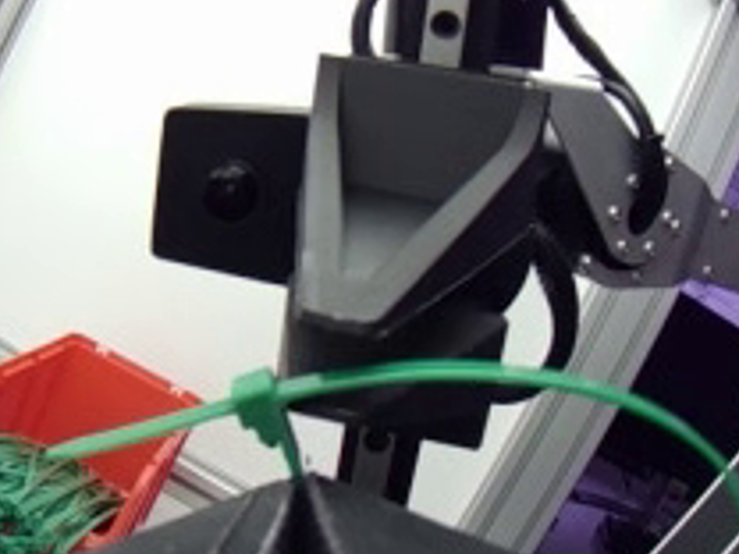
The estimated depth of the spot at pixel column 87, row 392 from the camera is 0.703 metres.
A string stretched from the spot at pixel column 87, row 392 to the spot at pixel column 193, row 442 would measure 0.154 metres.
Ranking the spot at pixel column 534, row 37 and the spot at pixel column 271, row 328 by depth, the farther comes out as the spot at pixel column 271, row 328.
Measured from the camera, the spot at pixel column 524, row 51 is 0.250 metres away.
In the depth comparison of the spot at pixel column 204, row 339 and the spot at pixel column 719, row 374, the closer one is the spot at pixel column 204, row 339.
